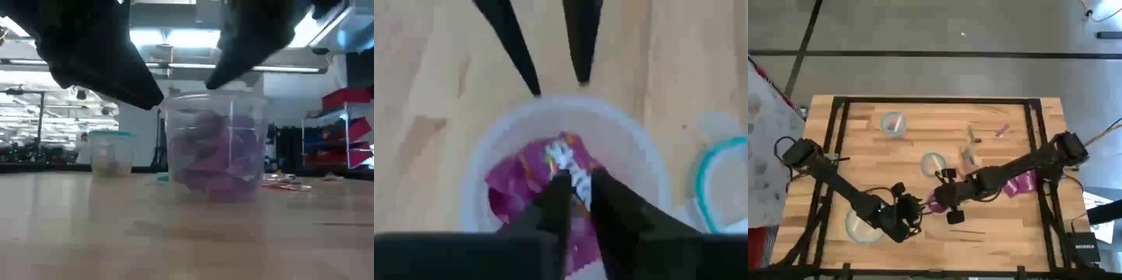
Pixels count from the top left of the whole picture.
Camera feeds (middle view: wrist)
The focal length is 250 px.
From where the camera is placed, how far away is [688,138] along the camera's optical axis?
0.221m

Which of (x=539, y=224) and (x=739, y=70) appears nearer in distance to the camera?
(x=539, y=224)

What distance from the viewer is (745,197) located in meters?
0.208

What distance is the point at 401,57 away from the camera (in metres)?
0.228

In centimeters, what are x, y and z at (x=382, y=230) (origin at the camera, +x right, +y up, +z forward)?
(-13.3, -6.7, 18.4)

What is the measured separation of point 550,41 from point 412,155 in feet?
0.523

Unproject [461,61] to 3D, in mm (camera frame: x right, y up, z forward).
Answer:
(-91, 72, 231)

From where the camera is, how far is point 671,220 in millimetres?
64

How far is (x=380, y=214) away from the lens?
187 mm

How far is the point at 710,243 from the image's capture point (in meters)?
0.036

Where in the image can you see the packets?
[520, 186]

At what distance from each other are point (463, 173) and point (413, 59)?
0.389ft

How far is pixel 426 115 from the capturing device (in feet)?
0.699

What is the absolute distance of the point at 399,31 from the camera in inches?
9.26

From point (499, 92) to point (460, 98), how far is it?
3.5cm

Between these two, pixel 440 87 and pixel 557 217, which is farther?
pixel 440 87

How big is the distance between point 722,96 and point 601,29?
13.1cm
